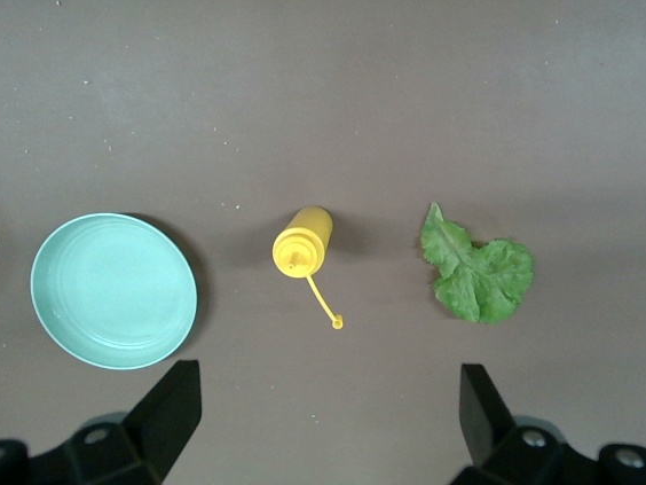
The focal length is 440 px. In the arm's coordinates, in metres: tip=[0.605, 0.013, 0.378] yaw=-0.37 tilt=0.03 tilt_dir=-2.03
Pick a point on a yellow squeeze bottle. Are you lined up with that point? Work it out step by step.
Yellow squeeze bottle: at (300, 244)
Spot straight below the gripper: (352, 214)
Offset right in the image ≈ -0.043 m
Offset up in the image ≈ -0.004 m
Image right, in the arm's axes = (cos(yaw), sin(yaw)) = (cos(-0.37), sin(-0.37)) = (0.932, -0.362)
Image up, in the arm's axes = (-sin(yaw), cos(yaw)) = (0.362, 0.932)
Move = offset right · image right + offset up · image up = -0.043 · (0.932, -0.362) + (-0.004) · (0.362, 0.932) = (-0.042, 0.012) m
New position = tip + move = (0.605, 0.013) + (-0.042, 0.012) = (0.563, 0.025) m
Length of the move = √((-0.042)² + 0.012²) = 0.044 m
Lined up (within 0.02 m)? 0.044 ≥ 0.02, so no
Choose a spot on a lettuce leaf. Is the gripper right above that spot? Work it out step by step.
Lettuce leaf: at (481, 284)
Spot straight below the gripper: (352, 214)
Offset right in the image ≈ 0.157 m
Offset up in the image ≈ -0.090 m
Image right, in the arm's axes = (cos(yaw), sin(yaw)) = (cos(-0.37), sin(-0.37)) = (0.932, -0.362)
Image up, in the arm's axes = (-sin(yaw), cos(yaw)) = (0.362, 0.932)
Move = offset right · image right + offset up · image up = 0.157 · (0.932, -0.362) + (-0.090) · (0.362, 0.932) = (0.114, -0.141) m
New position = tip + move = (0.605, 0.013) + (0.114, -0.141) = (0.719, -0.128) m
Length of the move = √(0.114² + (-0.141)²) = 0.181 m
Lined up (within 0.02 m)? 0.181 ≥ 0.02, so no
